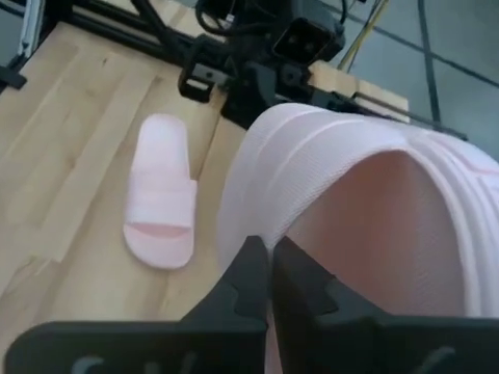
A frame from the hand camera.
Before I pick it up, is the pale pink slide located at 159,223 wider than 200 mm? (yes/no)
No.
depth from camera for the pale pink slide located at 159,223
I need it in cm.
46.4
